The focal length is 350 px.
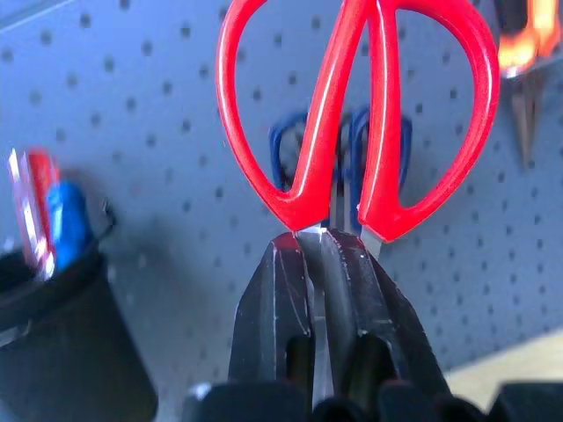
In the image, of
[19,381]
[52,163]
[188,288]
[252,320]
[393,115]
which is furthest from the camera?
[188,288]

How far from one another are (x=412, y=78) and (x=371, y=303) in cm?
19.1

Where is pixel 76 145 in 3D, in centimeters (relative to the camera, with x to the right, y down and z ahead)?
(-12.7, -4.3, 21.5)

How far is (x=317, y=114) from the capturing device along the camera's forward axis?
0.10 metres

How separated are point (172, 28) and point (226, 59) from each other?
0.12m

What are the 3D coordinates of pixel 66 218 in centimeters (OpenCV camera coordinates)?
(-11.3, 0.2, 18.2)

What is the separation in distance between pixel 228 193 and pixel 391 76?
15.5cm

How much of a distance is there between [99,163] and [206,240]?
8.6cm

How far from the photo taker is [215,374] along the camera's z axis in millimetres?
302

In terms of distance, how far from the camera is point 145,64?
20.2cm

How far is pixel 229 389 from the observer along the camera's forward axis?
1.91 inches

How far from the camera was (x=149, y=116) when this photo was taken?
0.21 metres

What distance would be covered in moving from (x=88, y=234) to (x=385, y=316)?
17.8 cm

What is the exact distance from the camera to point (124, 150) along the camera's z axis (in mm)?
219

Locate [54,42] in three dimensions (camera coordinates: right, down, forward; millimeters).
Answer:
(-128, -98, 195)

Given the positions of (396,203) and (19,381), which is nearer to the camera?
(396,203)

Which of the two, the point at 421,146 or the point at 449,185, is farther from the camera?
the point at 421,146

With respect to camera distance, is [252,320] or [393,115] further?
[393,115]

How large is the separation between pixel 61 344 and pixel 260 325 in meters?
0.16

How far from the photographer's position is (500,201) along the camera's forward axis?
0.848 ft

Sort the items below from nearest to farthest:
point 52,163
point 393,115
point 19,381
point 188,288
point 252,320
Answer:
point 252,320, point 393,115, point 19,381, point 52,163, point 188,288

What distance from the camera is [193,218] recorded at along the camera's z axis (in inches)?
9.47

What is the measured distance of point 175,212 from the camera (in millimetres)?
237
